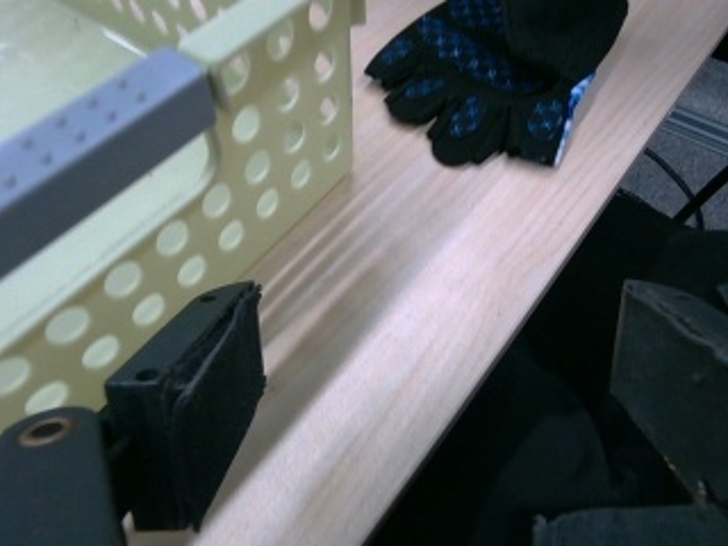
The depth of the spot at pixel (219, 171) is five inches.
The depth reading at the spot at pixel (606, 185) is seven inches.
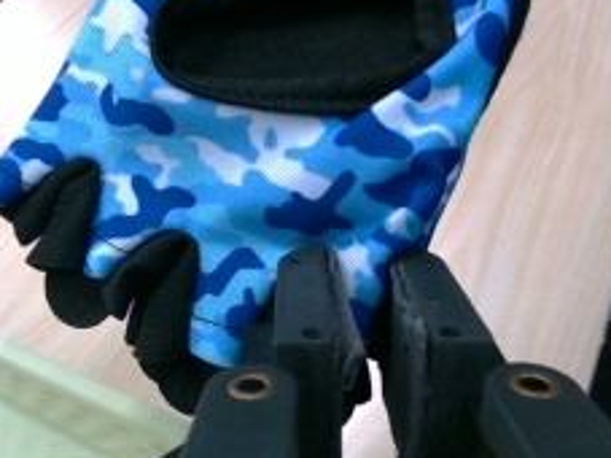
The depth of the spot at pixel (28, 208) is four inches.
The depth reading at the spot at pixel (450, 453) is three inches.
